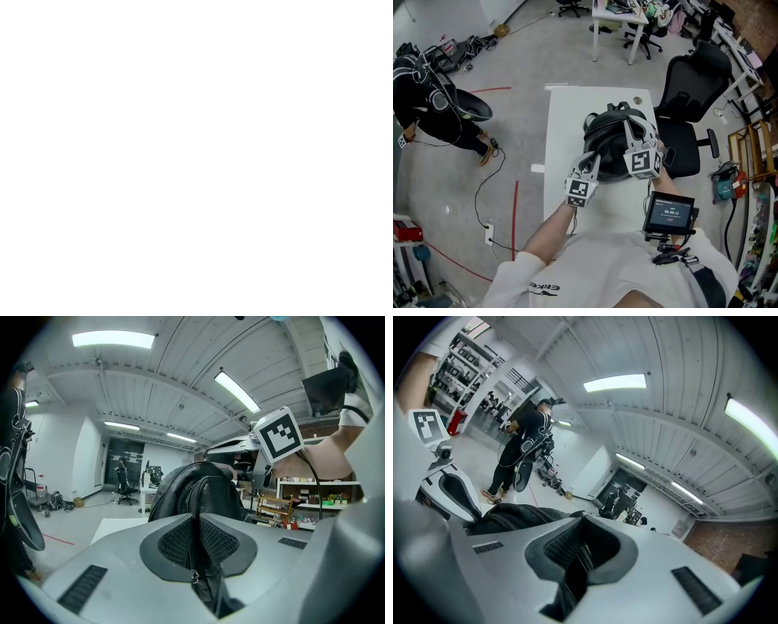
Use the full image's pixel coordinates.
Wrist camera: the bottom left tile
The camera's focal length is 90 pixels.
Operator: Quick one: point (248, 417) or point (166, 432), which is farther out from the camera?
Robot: Point (166, 432)
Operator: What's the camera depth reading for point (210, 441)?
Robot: 4.36 m
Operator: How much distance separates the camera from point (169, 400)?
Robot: 1.95 m
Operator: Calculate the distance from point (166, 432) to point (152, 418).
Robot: 0.76 m
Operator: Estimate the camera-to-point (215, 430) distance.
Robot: 3.32 m
